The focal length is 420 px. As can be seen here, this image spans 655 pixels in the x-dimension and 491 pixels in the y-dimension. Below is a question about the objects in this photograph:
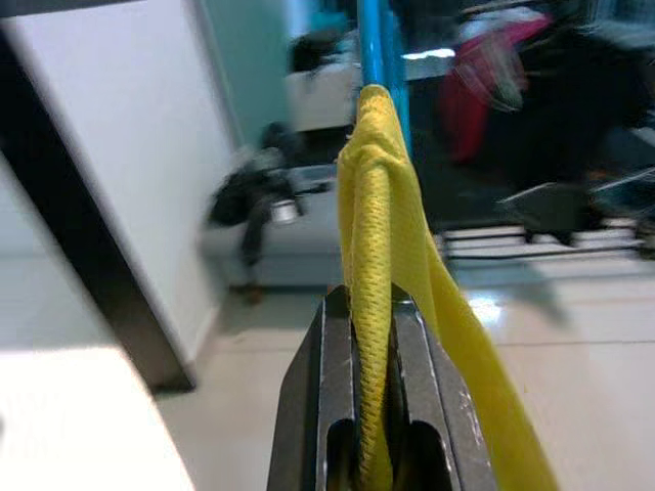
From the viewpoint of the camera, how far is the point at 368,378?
7.4 cm

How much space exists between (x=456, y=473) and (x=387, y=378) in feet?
0.06

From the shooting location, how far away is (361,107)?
0.360ft

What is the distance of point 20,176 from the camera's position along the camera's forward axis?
860mm

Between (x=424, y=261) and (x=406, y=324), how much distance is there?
0.04 meters

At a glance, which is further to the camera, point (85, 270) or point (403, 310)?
point (85, 270)

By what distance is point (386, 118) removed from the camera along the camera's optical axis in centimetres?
10.5

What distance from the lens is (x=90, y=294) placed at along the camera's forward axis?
98.8cm

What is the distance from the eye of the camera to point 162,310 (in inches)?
39.84

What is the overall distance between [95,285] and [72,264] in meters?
0.07

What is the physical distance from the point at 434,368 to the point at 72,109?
0.95 meters

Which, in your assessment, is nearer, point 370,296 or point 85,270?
point 370,296

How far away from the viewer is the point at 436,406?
0.218ft

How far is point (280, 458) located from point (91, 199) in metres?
0.96

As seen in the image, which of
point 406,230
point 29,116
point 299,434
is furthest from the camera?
point 29,116

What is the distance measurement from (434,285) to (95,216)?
0.94 metres

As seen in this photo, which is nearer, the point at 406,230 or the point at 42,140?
the point at 406,230

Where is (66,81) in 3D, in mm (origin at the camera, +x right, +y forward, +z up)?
(-516, 803, 315)

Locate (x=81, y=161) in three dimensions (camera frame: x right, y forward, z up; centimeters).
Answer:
(-51.1, 84.4, 16.8)

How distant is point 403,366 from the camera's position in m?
0.07

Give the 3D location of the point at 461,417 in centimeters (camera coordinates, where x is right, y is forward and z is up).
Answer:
(2.1, 6.6, -2.8)

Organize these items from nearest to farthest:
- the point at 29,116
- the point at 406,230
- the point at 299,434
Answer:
the point at 299,434
the point at 406,230
the point at 29,116

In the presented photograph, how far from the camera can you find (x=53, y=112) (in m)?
0.80
